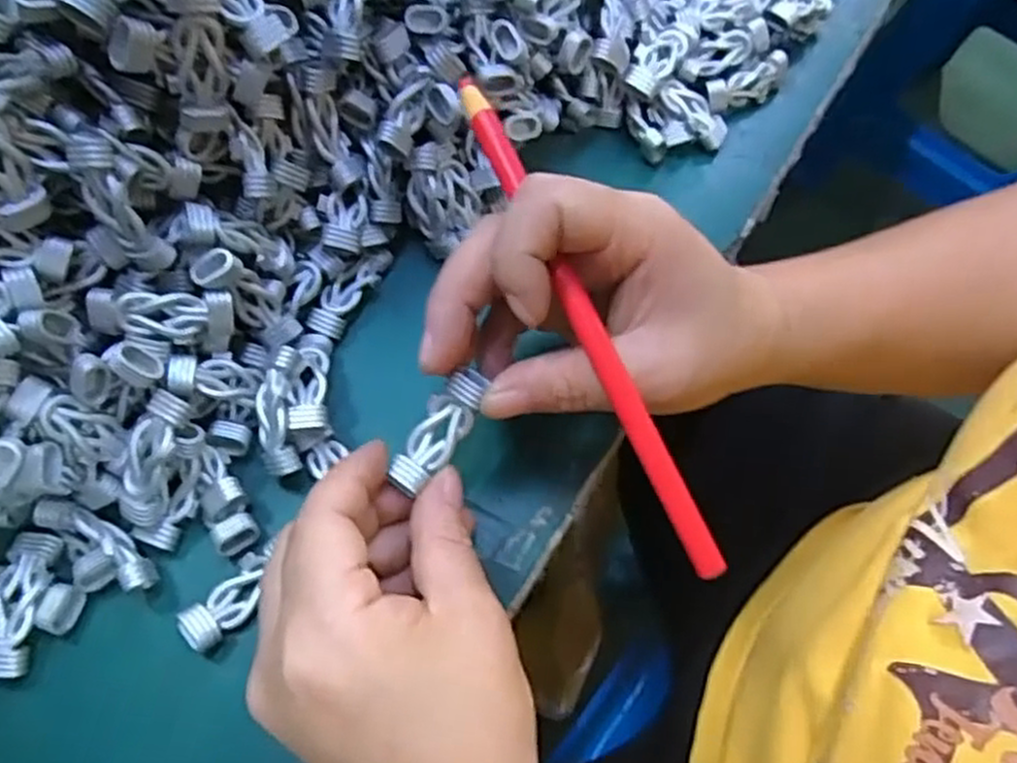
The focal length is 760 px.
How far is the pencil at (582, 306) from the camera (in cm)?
23.4
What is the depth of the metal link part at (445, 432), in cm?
24.9
